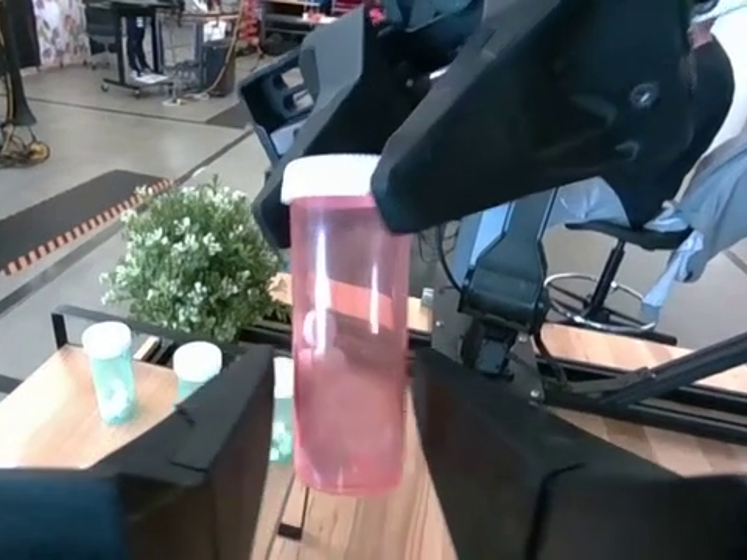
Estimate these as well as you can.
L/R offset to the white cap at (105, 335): left 5 in
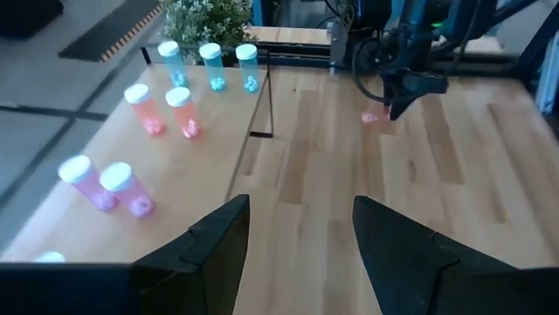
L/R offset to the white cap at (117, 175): left 6 in
